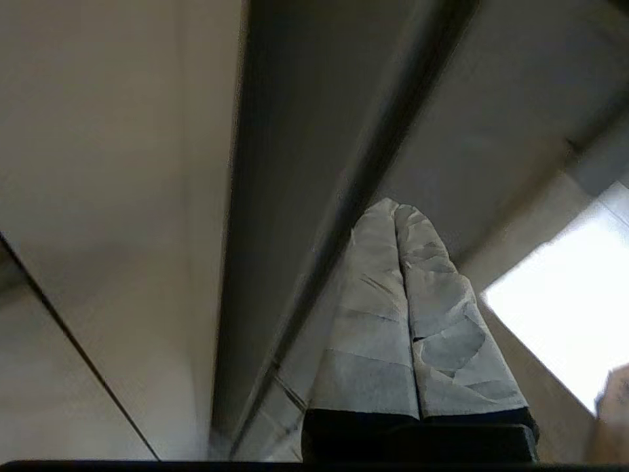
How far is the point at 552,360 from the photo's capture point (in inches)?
54.29

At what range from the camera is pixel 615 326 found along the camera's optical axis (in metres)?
1.487

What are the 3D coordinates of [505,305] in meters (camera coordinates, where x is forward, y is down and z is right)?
(1.490, 0.252, 0.696)

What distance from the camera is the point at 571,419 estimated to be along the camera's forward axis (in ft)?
4.126

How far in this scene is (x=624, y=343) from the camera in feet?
4.745

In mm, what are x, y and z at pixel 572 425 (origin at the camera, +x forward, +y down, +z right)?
(1247, 594, 807)

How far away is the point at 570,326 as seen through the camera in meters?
1.466

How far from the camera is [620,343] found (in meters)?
1.447

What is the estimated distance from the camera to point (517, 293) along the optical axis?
152.6 cm

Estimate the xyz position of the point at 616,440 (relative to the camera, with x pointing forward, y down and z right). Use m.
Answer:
(1.101, 0.574, 0.843)

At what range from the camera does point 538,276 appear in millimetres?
1584

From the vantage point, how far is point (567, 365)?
4.496ft
